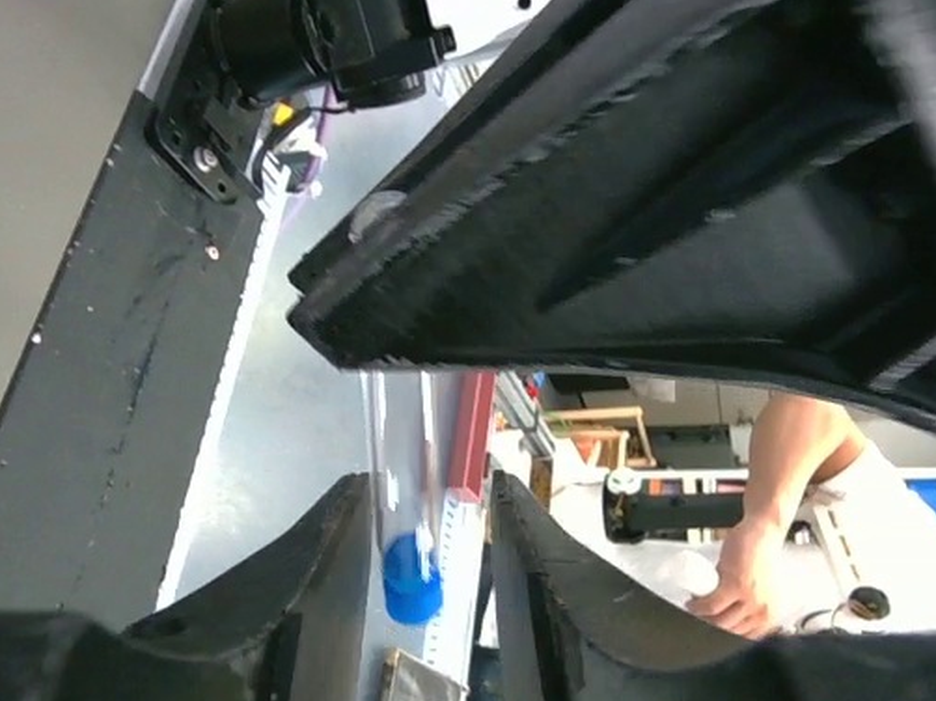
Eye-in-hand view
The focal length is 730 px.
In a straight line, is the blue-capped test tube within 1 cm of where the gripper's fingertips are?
No.
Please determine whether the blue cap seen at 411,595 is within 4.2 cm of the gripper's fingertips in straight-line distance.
Yes.
